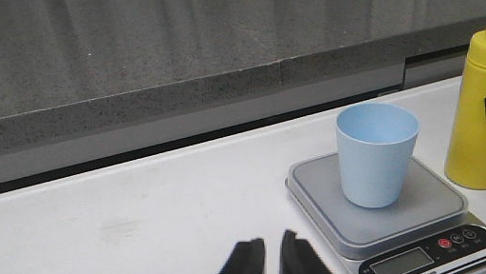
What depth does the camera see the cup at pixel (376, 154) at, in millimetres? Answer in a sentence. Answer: The camera sees the cup at pixel (376, 154) at a depth of 404 millimetres.
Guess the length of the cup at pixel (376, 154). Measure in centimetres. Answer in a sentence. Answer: Lengthwise, the cup at pixel (376, 154) comes in at around 10.2 centimetres.
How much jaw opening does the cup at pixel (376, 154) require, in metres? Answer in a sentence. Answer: The physical width of the cup at pixel (376, 154) comes out to 0.067 metres.
